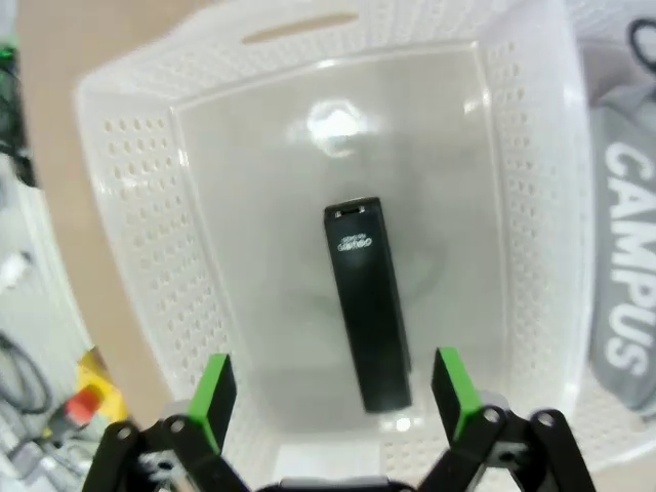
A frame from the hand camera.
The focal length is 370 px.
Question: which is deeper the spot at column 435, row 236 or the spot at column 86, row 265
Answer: the spot at column 86, row 265

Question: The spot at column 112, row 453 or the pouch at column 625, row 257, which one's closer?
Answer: the spot at column 112, row 453

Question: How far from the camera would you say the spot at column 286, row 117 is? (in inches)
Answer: about 7.9 inches

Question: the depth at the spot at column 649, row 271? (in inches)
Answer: about 6.3 inches

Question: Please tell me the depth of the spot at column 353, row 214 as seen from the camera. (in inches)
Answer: about 7.1 inches

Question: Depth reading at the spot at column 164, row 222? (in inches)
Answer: about 7.6 inches

